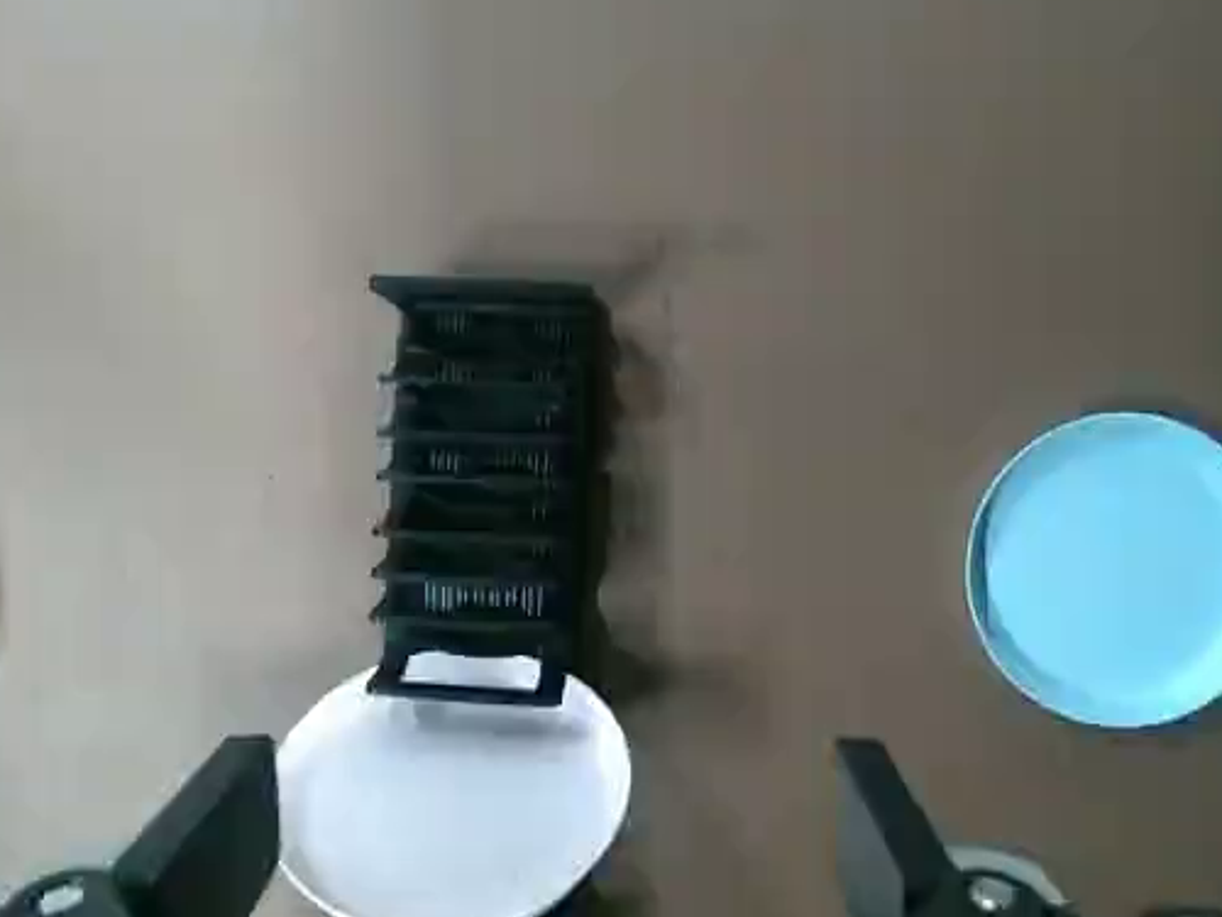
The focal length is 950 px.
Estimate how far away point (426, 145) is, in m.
0.58
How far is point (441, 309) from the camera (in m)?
0.53
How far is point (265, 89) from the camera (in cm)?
58.0
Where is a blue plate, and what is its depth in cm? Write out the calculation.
Pixel: (1125, 583)
Edge pixels: (1124, 414), (1124, 727)
Span in pixels = 727 - 414 = 313 px
True span ~ 18.5 cm
Distance from the camera = focal length * true span / span in pixels = 950 * 18.5 / 313 = 56.2 cm
